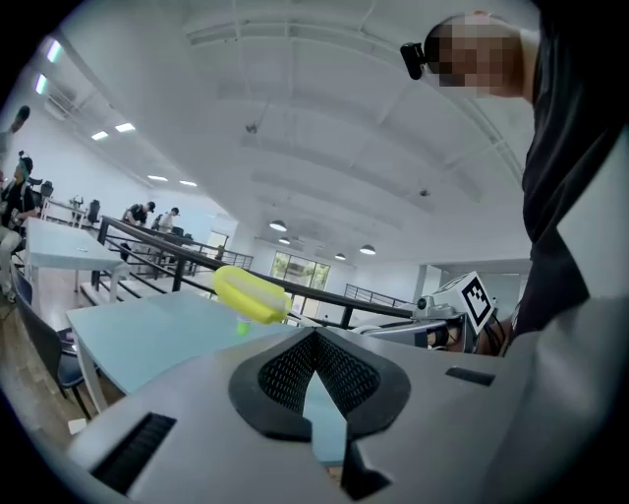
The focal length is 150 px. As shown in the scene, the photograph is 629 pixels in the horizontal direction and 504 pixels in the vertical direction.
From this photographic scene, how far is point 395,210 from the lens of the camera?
4094 millimetres

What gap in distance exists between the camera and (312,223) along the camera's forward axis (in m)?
6.04

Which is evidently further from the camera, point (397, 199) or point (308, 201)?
point (308, 201)

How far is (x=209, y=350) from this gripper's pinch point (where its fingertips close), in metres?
0.59

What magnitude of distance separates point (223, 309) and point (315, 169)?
3732mm

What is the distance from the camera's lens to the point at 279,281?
1060mm

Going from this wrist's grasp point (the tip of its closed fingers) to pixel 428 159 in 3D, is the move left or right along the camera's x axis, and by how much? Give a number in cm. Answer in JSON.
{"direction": "right", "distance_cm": 221.6}

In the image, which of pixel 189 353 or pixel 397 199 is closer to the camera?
pixel 189 353

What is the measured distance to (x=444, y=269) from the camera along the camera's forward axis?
12.876ft

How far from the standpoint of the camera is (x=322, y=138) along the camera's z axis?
8.529 ft

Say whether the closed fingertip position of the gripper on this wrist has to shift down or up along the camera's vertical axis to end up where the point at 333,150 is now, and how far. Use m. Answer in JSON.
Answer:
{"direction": "up", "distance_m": 2.284}

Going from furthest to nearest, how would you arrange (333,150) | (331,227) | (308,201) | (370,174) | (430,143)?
(331,227), (308,201), (370,174), (333,150), (430,143)

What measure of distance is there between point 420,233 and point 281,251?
5607mm

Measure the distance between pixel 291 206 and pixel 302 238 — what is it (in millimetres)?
1800

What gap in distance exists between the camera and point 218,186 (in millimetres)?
3411

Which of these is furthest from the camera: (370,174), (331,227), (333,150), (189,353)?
(331,227)

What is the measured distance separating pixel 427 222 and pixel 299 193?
4.11m

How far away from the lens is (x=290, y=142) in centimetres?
285.7

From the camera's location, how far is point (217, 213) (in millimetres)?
4902

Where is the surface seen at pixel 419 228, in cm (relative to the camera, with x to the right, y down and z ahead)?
(337.1, -76.0, 413.0)

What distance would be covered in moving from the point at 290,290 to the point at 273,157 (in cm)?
366.5

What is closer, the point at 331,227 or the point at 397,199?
the point at 397,199

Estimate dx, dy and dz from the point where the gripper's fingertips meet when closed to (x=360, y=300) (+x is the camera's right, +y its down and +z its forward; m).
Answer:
(0.372, 0.338, 1.039)

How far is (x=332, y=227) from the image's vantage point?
6026 mm

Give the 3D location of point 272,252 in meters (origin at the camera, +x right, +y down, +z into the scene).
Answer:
(-1.897, -0.008, 6.780)

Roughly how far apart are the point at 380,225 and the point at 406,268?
1.73 m

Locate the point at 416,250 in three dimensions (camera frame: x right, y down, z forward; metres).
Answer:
(3.218, -0.067, 4.116)
